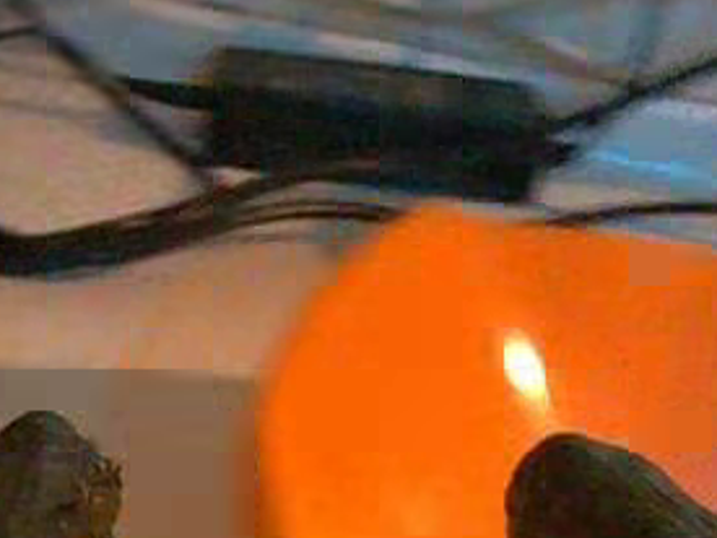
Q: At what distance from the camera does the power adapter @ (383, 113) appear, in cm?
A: 42.2 cm, roughly.
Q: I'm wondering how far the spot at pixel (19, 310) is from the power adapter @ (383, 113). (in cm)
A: Best guess: 17.2 cm.
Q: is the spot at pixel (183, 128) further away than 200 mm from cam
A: yes
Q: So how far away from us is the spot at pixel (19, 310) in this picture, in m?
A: 0.312 m, roughly.
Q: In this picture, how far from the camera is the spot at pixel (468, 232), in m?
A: It's about 0.236 m away.
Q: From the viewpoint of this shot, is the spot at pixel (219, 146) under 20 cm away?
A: no
